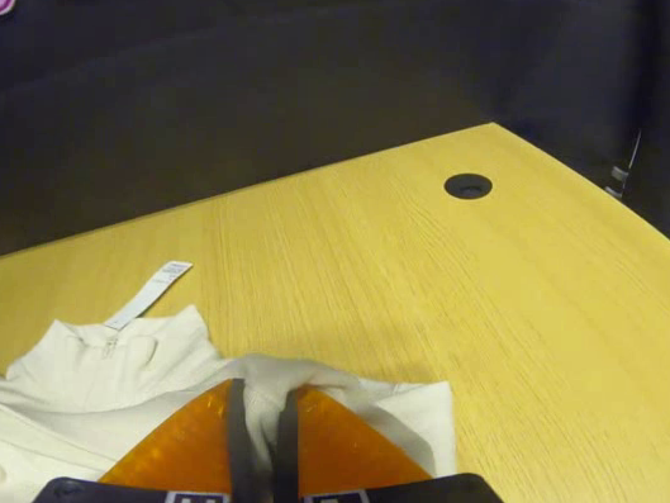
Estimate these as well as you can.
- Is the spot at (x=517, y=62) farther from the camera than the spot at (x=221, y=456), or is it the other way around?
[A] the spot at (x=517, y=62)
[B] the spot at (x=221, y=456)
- [A] the spot at (x=517, y=62)
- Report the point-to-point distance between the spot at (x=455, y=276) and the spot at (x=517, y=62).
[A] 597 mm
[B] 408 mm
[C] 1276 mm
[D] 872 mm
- [B] 408 mm
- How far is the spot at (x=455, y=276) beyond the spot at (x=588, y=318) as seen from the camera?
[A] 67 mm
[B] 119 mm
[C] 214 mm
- [A] 67 mm
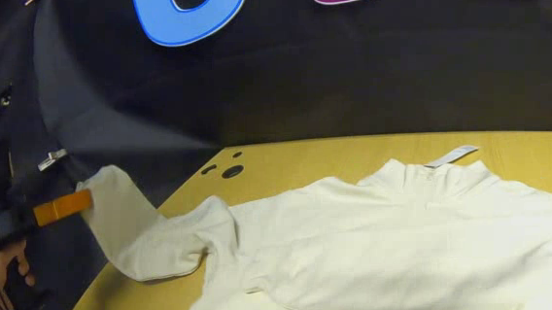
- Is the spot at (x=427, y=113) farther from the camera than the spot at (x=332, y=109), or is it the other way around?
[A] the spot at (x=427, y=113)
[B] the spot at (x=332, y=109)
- [B] the spot at (x=332, y=109)
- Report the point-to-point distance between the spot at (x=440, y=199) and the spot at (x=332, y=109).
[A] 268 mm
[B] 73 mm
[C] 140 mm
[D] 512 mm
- [C] 140 mm
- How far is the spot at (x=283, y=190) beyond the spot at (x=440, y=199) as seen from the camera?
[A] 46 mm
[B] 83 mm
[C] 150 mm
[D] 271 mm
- [B] 83 mm
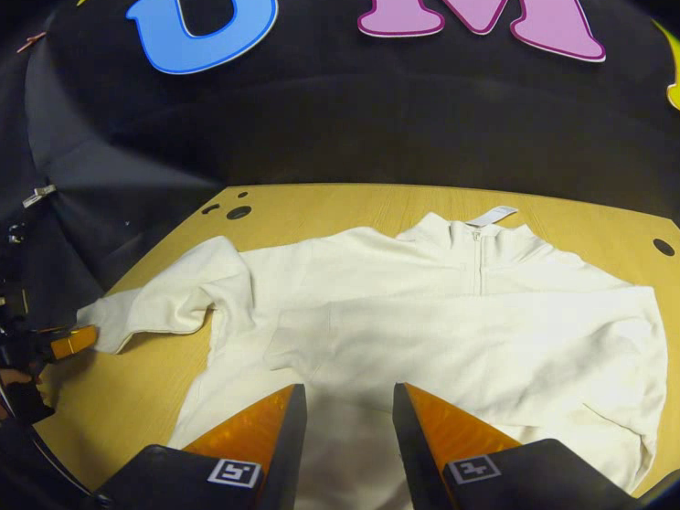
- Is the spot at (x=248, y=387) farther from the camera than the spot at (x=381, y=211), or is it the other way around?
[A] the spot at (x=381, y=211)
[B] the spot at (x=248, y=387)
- [A] the spot at (x=381, y=211)
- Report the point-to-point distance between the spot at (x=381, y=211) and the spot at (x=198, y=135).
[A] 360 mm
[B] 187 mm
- [B] 187 mm
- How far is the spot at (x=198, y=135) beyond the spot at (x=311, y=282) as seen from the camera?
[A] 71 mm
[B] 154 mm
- [A] 71 mm
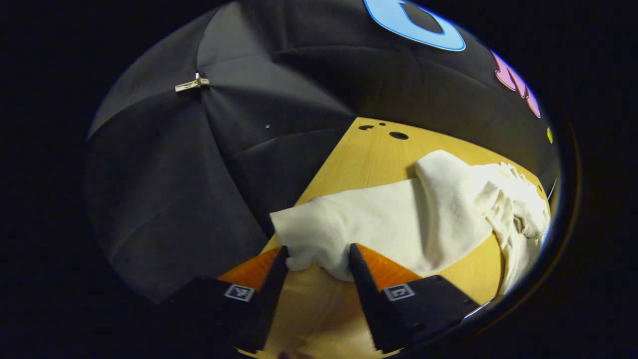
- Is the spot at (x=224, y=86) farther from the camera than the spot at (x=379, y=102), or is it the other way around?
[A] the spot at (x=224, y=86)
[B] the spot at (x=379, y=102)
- [B] the spot at (x=379, y=102)
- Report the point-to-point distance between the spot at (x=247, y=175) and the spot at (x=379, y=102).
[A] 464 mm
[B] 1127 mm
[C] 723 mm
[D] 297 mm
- [A] 464 mm
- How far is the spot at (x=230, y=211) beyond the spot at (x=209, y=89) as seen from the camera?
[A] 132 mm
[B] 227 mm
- [A] 132 mm
